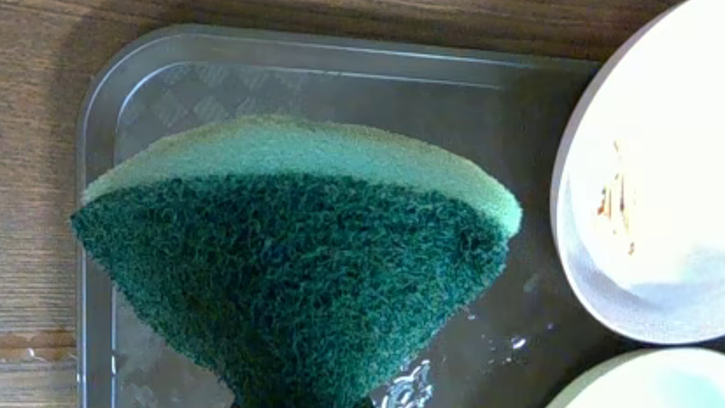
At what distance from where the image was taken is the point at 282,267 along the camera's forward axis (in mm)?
68

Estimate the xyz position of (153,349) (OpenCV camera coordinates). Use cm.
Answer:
(-10.0, 6.9, 26.3)

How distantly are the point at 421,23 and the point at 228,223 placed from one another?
0.219 metres

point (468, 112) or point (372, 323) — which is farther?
point (468, 112)

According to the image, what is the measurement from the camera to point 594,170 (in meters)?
0.288

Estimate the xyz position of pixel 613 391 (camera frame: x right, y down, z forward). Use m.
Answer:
(0.138, 0.103, 0.330)

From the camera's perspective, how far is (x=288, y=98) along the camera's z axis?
0.824ft

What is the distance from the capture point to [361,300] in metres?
0.071

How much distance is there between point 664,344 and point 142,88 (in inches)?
12.18

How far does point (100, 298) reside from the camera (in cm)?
24.6

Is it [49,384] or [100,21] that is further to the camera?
[49,384]

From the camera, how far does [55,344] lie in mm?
250

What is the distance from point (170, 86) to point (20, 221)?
8.9cm

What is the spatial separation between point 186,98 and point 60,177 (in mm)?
65

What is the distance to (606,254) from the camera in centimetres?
30.9

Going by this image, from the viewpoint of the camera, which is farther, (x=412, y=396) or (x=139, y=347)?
(x=412, y=396)

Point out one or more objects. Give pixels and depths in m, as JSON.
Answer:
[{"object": "green sponge", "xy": [298, 267], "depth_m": 0.068}]

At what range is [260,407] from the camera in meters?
0.074
